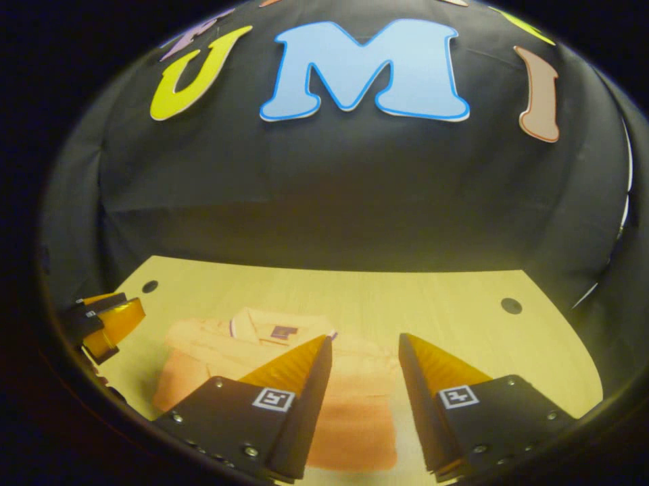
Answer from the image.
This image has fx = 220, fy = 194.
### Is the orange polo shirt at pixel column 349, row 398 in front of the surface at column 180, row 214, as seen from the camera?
yep

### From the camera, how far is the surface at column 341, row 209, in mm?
approximately 395 mm

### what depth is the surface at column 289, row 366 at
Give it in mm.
approximately 100 mm

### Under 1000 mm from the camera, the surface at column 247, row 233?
yep

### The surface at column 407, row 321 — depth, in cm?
approximately 33.0 cm

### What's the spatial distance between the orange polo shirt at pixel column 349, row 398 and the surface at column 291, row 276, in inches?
approximately 12.2 in

